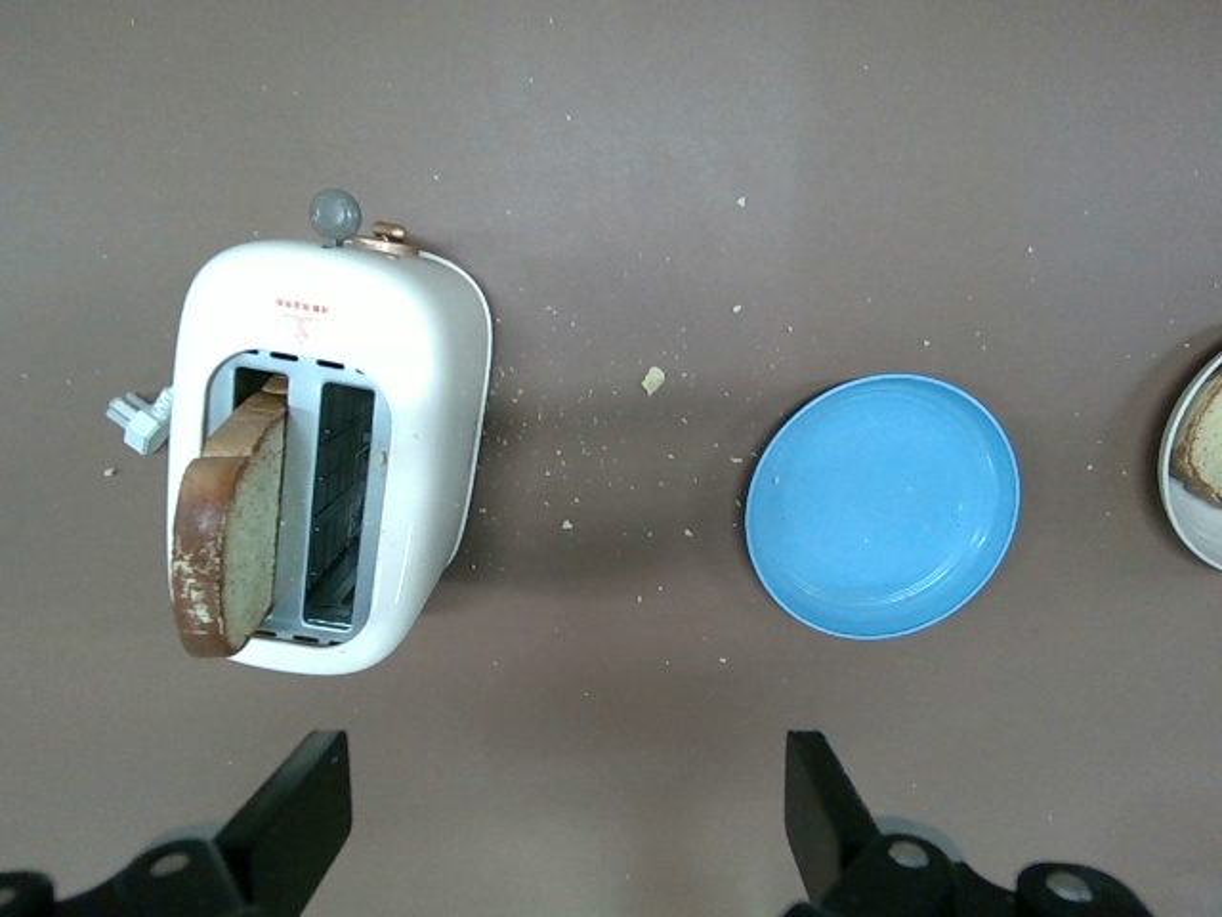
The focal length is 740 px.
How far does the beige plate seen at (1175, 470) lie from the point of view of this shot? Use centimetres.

Somewhere near 53.6 centimetres.

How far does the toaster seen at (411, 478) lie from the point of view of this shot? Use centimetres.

Somewhere near 36.4 centimetres.

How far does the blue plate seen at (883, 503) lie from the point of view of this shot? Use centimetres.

Somewhere near 54.4 centimetres.

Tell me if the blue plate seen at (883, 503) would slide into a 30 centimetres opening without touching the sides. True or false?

true

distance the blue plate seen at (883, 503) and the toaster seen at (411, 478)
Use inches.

Around 13.7 inches, point to point.

